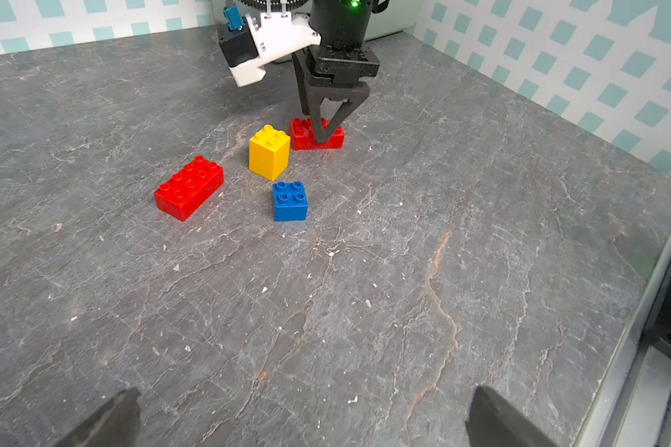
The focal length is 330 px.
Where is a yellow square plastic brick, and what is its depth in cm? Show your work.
Pixel: (271, 142)
Edges: (249, 142), (288, 162)
Span in pixels = √((288 − 249)² + (162 − 142)²) = 44 px
True span ≈ 4.4 cm
Distance = focal length × true span / span in pixels = 330 × 4.4 / 44 = 33.0 cm
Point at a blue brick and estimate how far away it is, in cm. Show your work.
Pixel: (290, 203)
Edges: (289, 183), (291, 220)
Span in pixels = √((291 − 289)² + (220 − 183)²) = 37 px
True span ≈ 3.6 cm
Distance = focal length × true span / span in pixels = 330 × 3.6 / 37 = 32.1 cm
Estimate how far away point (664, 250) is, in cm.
36.6
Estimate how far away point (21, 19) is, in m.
0.464
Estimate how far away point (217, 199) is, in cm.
33.0
